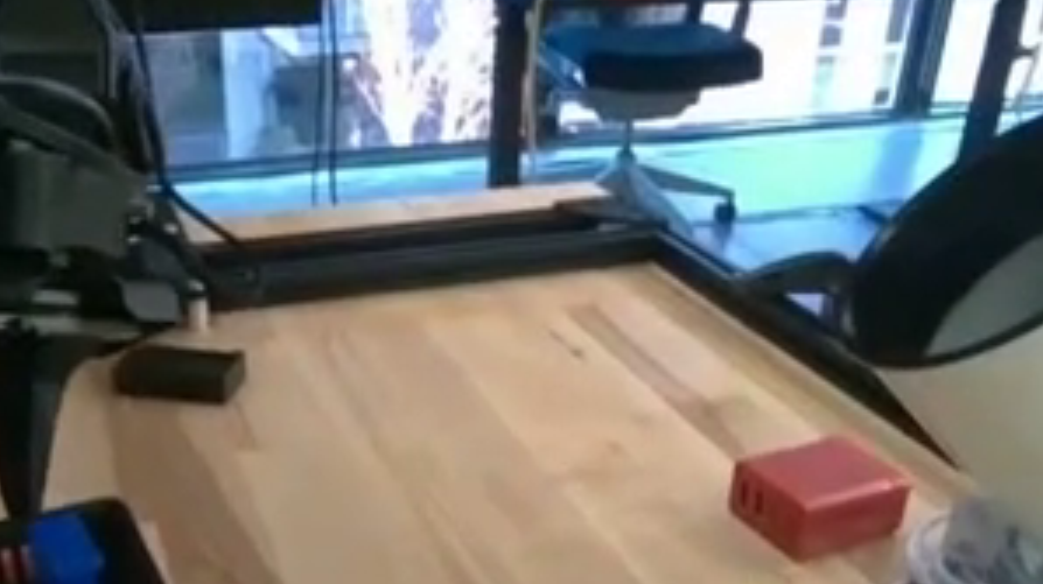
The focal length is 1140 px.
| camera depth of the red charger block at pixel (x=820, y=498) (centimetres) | 44.9 |
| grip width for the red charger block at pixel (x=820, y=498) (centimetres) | 6.4 |
